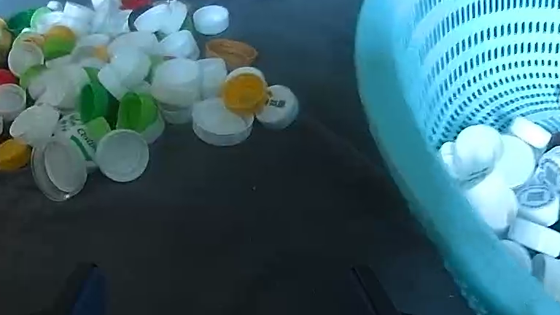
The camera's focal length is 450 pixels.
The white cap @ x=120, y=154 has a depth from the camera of 28 cm.
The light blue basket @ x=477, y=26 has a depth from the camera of 26 cm.
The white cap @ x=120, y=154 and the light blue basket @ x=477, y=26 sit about 26 cm from each other.
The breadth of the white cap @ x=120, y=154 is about 3 cm.
